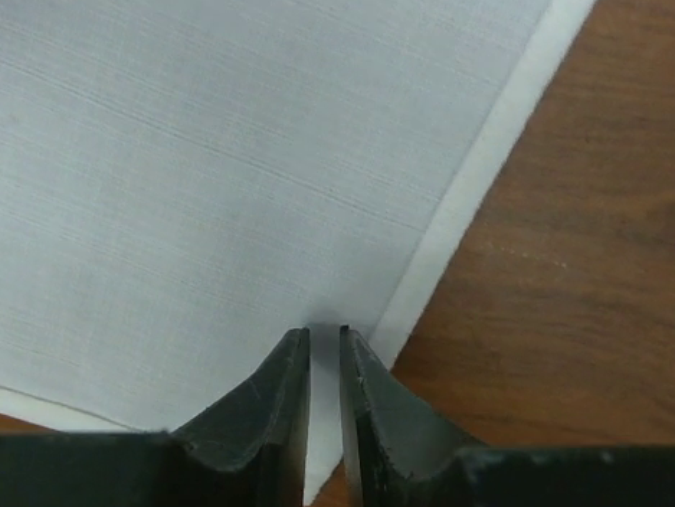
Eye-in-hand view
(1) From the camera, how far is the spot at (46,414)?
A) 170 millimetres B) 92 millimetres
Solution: A
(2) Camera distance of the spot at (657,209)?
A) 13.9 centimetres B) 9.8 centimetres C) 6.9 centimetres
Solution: A
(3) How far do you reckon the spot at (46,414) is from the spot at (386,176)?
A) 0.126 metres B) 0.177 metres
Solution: A
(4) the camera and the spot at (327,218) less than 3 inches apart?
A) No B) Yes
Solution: A
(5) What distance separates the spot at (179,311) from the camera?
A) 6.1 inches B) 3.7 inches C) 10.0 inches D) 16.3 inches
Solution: A
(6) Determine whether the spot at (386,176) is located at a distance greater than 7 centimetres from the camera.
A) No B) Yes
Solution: B
